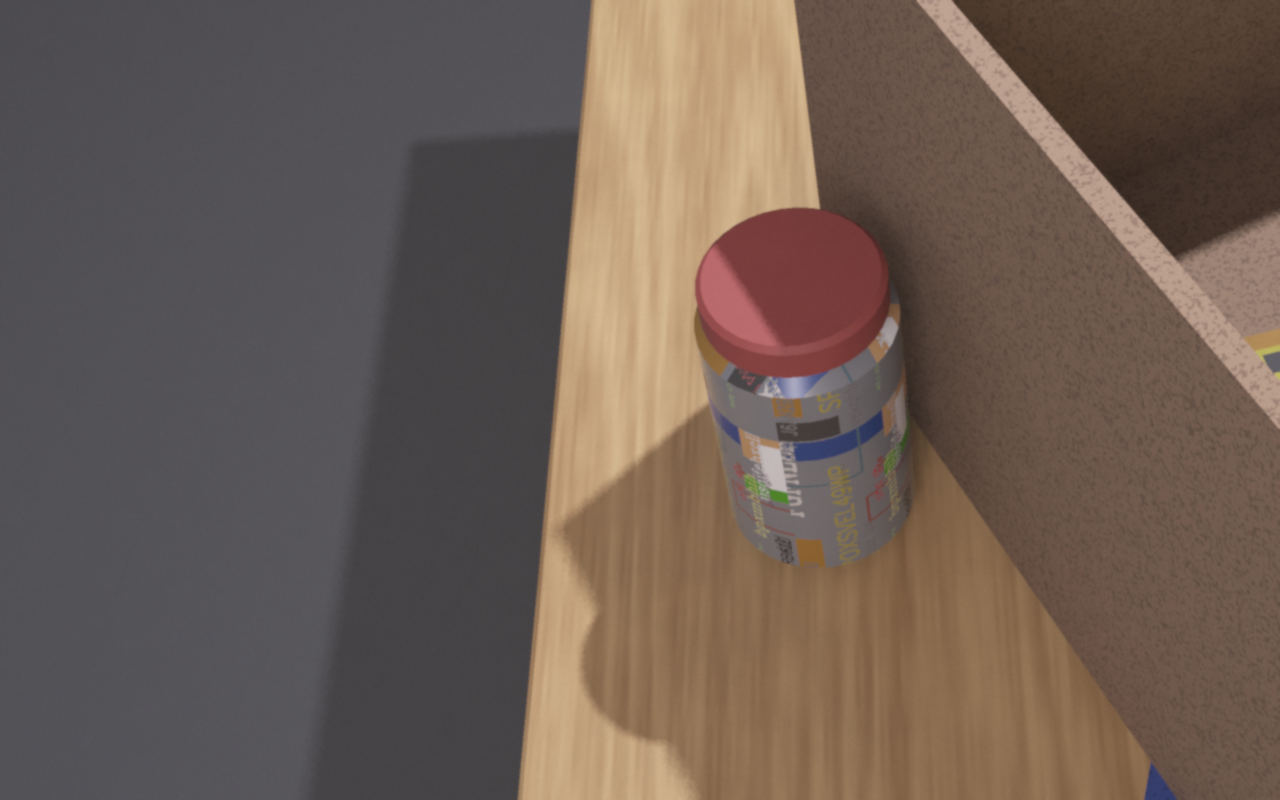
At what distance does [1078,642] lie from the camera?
26.47 inches

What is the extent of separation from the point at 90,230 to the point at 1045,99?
1412mm

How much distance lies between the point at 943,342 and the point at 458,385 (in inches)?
45.28

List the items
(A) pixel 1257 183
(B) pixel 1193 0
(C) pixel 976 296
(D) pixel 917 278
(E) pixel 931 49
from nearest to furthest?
1. (E) pixel 931 49
2. (C) pixel 976 296
3. (D) pixel 917 278
4. (B) pixel 1193 0
5. (A) pixel 1257 183

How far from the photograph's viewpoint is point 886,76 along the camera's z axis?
61.3 cm

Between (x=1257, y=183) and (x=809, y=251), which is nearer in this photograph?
(x=809, y=251)

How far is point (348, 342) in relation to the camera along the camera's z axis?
184.3cm

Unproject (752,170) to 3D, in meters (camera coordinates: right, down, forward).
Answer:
(0.046, -0.093, 0.836)

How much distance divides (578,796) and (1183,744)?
0.20 m

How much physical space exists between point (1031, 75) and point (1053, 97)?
1.8 cm

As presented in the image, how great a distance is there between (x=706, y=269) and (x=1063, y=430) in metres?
0.12

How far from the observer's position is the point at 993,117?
21.42 inches

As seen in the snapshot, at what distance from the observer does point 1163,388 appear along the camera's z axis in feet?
1.68

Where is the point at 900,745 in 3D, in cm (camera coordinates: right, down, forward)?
(8.5, 11.3, 67.0)

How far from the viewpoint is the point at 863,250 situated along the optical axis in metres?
0.64

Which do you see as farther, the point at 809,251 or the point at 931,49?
the point at 809,251

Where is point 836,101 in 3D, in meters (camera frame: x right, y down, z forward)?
(0.064, -0.097, 0.671)

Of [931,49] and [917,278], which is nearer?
[931,49]

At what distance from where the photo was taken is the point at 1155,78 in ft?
2.50

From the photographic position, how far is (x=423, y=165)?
1.97 m

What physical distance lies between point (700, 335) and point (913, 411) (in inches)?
4.88

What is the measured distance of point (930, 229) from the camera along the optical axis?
0.64 meters

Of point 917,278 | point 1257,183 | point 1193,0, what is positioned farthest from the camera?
point 1257,183
